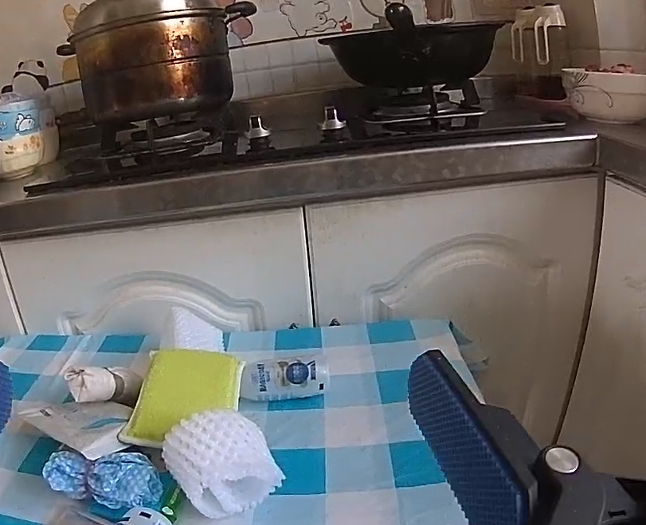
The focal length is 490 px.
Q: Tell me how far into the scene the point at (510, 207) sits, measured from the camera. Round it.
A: Depth: 59 centimetres.
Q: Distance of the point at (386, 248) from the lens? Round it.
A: Roughly 59 centimetres.
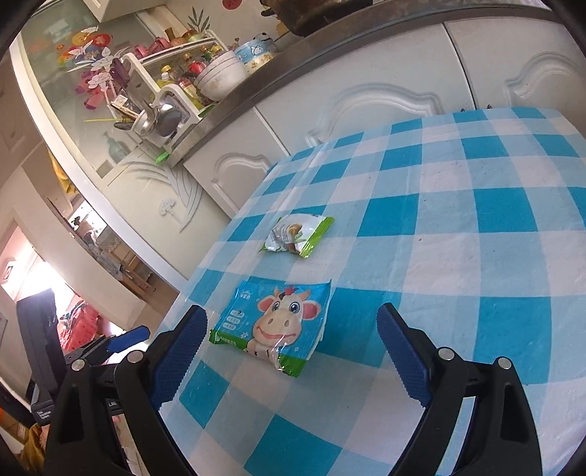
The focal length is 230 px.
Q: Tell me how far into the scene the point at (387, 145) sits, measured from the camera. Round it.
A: Depth: 30 centimetres.
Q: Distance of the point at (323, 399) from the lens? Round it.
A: Roughly 12 centimetres.
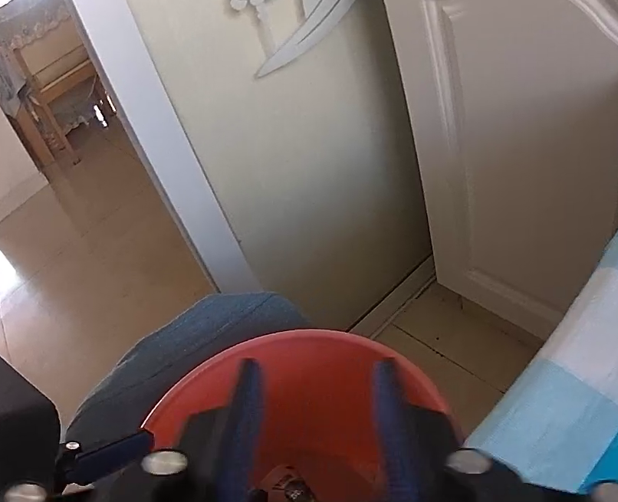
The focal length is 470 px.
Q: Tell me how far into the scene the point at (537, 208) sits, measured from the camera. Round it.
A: Depth: 52 centimetres.
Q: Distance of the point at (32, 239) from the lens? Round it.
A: Roughly 174 centimetres.
